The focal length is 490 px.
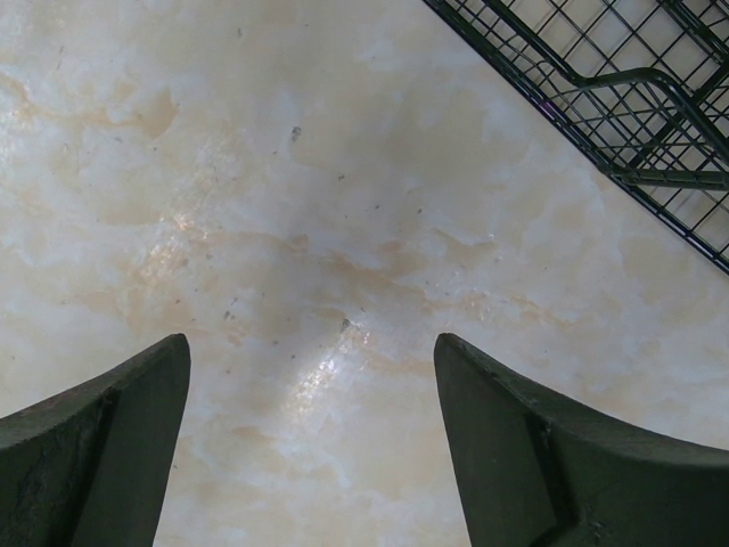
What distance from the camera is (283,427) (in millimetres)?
229

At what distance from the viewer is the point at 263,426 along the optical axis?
0.228 meters

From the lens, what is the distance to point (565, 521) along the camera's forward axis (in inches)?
2.91

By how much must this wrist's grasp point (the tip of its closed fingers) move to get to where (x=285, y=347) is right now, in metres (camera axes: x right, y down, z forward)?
(-0.020, 0.012, 0.072)

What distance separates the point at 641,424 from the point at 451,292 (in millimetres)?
116

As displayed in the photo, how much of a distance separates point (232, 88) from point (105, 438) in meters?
0.151

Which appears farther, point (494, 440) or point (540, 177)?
point (540, 177)

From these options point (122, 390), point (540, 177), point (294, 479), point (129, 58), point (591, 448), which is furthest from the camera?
point (294, 479)

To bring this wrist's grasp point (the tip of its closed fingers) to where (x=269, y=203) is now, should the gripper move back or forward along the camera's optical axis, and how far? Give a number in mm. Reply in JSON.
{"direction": "forward", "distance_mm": 57}

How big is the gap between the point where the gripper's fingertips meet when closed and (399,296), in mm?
79

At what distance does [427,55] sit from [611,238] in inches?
4.37

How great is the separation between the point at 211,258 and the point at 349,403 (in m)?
0.092

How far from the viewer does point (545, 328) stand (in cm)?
22.8

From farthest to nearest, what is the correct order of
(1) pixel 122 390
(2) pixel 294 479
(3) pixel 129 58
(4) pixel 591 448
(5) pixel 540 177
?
(2) pixel 294 479 → (5) pixel 540 177 → (3) pixel 129 58 → (1) pixel 122 390 → (4) pixel 591 448

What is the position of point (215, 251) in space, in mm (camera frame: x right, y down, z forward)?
(-64, -10, 208)

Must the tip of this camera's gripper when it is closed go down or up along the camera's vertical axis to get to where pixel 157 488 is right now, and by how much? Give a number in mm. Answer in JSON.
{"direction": "down", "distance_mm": 30}

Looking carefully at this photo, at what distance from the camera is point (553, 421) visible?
0.085m

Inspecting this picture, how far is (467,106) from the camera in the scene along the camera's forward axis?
0.204m

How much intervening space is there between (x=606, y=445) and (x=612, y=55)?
0.183 meters

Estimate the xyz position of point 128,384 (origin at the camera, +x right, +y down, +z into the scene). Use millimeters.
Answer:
(-49, 23, 98)

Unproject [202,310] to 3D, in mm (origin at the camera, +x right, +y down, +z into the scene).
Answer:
(-72, 16, 213)

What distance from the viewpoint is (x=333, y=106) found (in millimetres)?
199

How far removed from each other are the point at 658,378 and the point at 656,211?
79mm

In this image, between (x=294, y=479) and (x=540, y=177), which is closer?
(x=540, y=177)

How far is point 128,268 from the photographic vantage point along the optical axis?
0.677ft

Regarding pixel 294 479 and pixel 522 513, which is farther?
pixel 294 479

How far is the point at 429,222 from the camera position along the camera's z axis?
0.700ft
